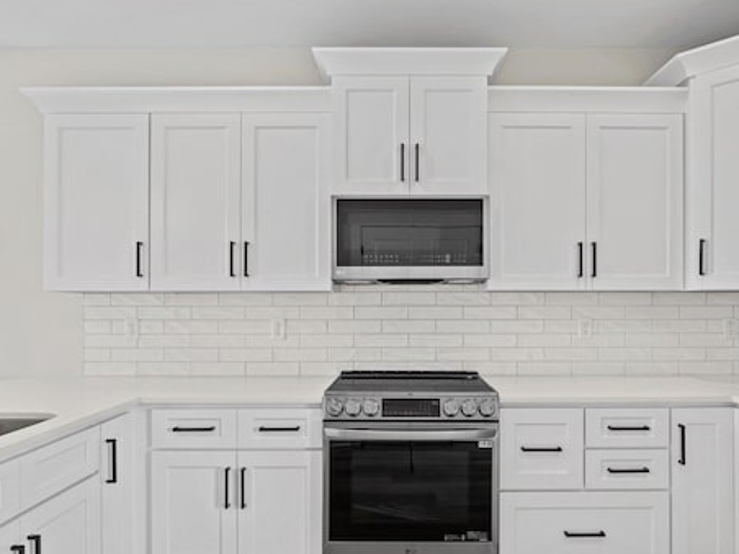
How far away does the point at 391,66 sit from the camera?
354cm

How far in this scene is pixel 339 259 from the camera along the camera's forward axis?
3550mm

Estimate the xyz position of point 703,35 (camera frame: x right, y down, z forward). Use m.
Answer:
(1.62, -1.17, 3.76)

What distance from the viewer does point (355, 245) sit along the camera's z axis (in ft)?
11.6

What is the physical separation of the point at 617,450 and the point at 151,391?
2006 mm

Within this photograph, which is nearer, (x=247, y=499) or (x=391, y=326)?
(x=247, y=499)

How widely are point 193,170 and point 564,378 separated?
2049 mm

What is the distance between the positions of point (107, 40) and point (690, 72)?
2.79 meters

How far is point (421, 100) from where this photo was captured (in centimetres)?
355

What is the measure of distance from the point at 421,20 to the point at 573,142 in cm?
90

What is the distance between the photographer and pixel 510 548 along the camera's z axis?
321 cm

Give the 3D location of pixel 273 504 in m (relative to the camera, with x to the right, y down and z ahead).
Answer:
(-0.40, 0.94, 3.23)

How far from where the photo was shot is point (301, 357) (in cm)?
396

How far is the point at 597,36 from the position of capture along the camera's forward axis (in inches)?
150

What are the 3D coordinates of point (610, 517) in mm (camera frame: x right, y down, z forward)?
(1012, 1008, 3207)

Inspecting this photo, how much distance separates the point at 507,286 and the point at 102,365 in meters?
2.07

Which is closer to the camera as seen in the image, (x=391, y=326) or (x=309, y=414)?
(x=309, y=414)

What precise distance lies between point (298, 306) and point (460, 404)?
1146mm

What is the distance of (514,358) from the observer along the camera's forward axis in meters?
3.92

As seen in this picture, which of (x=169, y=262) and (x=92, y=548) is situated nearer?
(x=92, y=548)

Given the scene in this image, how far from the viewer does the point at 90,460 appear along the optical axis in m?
2.77
